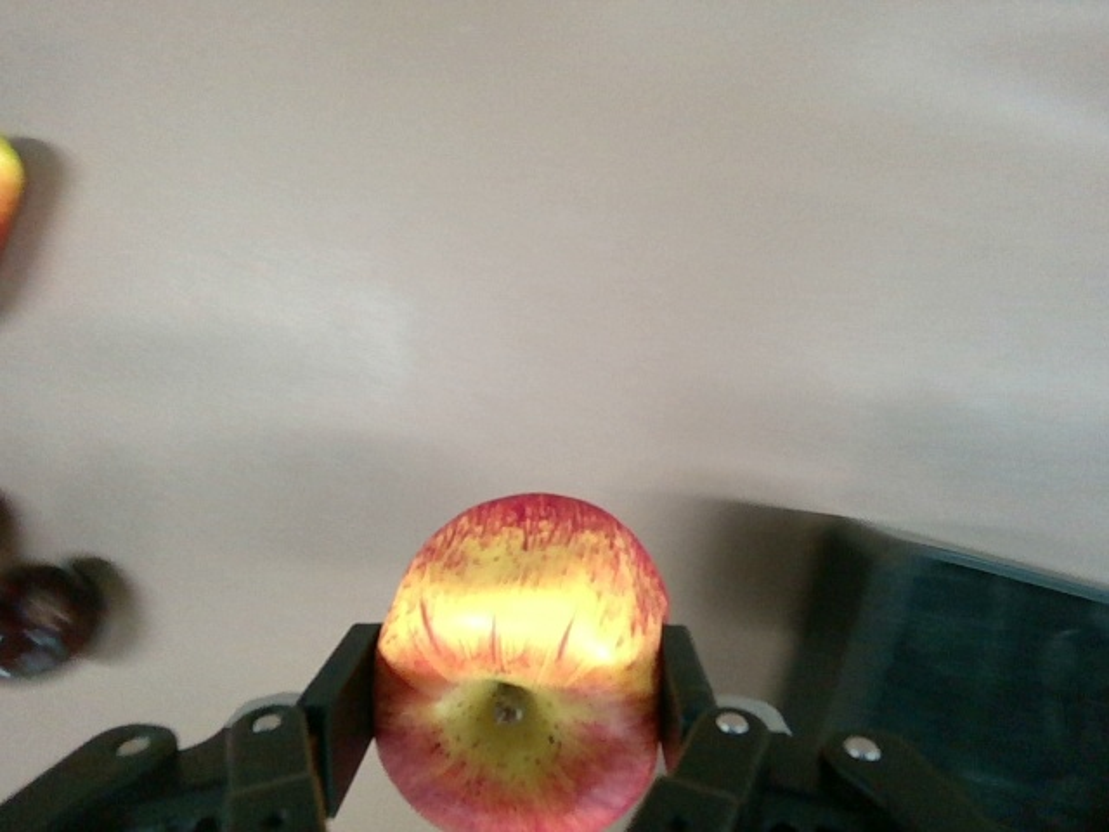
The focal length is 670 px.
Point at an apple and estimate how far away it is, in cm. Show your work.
Pixel: (517, 676)
Edge pixels: (376, 653), (656, 675)
Size in pixels = √((656 - 376)² + (675 - 653)²) = 281 px
Physical size ≈ 5.9 cm
Depth = focal length × physical size / size in pixels = 670 × 5.9 / 281 = 14.1 cm
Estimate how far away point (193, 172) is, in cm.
34.8
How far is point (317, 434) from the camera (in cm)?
35.2
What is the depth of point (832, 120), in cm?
31.8
